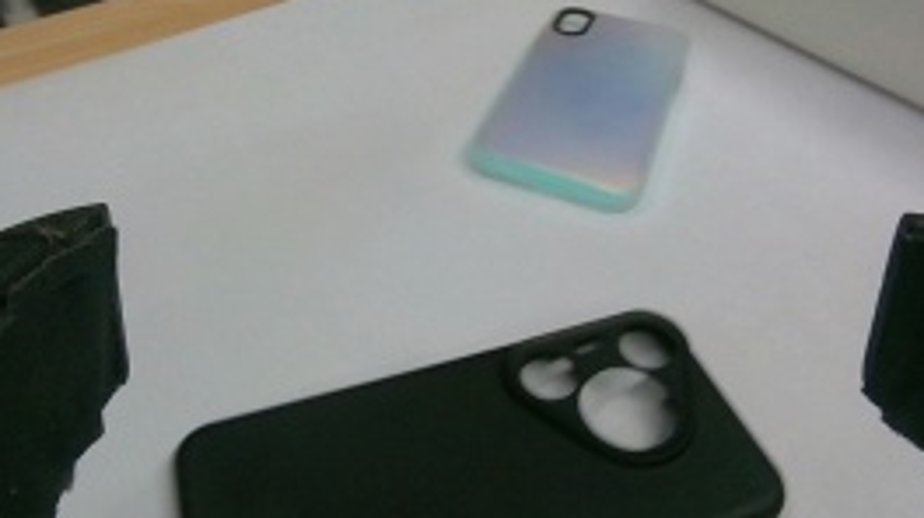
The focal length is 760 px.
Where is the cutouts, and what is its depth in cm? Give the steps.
Pixel: (603, 383)
Edges: (579, 409), (666, 409)
Apparent size = 666 - 579 = 87 px
True size: about 2.6 cm
Depth = focal length * true size / apparent size = 760 * 2.6 / 87 = 22.7 cm
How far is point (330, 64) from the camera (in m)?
0.382
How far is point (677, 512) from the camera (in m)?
0.204
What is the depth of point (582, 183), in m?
0.310
